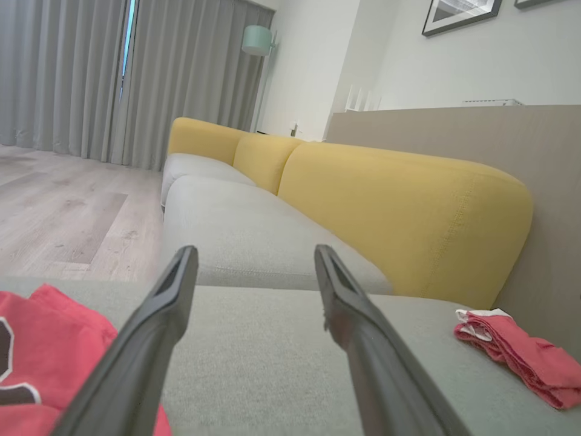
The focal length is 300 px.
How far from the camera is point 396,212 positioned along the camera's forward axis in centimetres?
91.2

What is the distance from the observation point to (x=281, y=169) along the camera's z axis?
5.861 ft

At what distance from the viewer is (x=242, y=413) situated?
228mm

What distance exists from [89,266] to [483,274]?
1.288 metres

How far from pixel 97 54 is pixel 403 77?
294.5 cm

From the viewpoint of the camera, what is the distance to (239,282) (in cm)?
61.2

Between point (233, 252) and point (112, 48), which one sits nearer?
point (233, 252)

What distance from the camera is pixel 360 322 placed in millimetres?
77

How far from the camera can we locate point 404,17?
1.857 metres

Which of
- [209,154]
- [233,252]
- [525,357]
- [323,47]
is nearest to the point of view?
[525,357]

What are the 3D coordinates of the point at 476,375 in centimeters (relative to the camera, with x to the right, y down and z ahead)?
(23.4, 19.8, 38.5)

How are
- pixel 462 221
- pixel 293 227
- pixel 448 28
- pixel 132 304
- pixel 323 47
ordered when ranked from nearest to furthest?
pixel 132 304 → pixel 462 221 → pixel 293 227 → pixel 448 28 → pixel 323 47

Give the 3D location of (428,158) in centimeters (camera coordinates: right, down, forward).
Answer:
(40.5, -17.3, 93.3)

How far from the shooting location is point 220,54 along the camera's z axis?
10.894 feet

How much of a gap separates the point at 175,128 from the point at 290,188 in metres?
1.610

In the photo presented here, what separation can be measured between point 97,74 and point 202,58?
1.127 m

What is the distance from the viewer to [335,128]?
6.366ft

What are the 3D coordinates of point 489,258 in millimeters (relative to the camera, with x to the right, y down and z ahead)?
(519, 107, 825)

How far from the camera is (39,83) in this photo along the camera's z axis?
8.764 feet

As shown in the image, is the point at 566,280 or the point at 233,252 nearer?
the point at 233,252

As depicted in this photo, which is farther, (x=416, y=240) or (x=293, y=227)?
(x=293, y=227)

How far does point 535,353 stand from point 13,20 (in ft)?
13.590

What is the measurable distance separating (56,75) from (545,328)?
3965 mm
